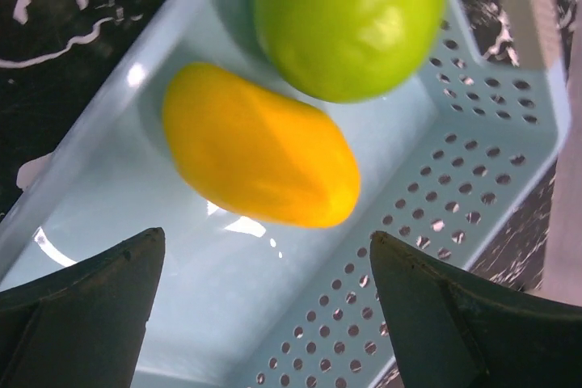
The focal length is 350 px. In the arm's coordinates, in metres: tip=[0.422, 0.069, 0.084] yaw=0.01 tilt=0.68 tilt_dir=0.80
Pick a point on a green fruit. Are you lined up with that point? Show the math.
Green fruit: pixel (347, 41)
Spot straight below the gripper: (244, 219)
Error right in the picture ≈ 0.029 m
Error up in the picture ≈ 0.077 m
Picture right, in the arm's axes = (cos(yaw), sin(yaw)) = (cos(0.01), sin(0.01)) = (1.000, 0.010)
Picture up, in the arm's axes = (-sin(yaw), cos(yaw)) = (-0.010, 1.000)
Move = error right · picture right + error up · picture up = 0.029 · (1.000, 0.010) + 0.077 · (-0.010, 1.000) = (0.028, 0.077) m
Goal = tip + move = (0.422, 0.069) + (0.028, 0.077) = (0.450, 0.146) m
Length of the move = √(0.028² + 0.077²) = 0.082 m
Lined up (within 0.02 m)? 0.082 ≥ 0.02, so no
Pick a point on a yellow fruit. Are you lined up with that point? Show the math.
Yellow fruit: pixel (258, 158)
Spot straight below the gripper: (244, 219)
Error right in the picture ≈ 0.003 m
Error up in the picture ≈ 0.032 m
Picture right, in the arm's axes = (cos(yaw), sin(yaw)) = (cos(0.01), sin(0.01)) = (1.000, 0.010)
Picture up, in the arm's axes = (-sin(yaw), cos(yaw)) = (-0.010, 1.000)
Move = error right · picture right + error up · picture up = 0.003 · (1.000, 0.010) + 0.032 · (-0.010, 1.000) = (0.003, 0.032) m
Goal = tip + move = (0.422, 0.069) + (0.003, 0.032) = (0.425, 0.101) m
Length of the move = √(0.003² + 0.032²) = 0.032 m
Lined up (within 0.02 m)? 0.032 ≥ 0.02, so no
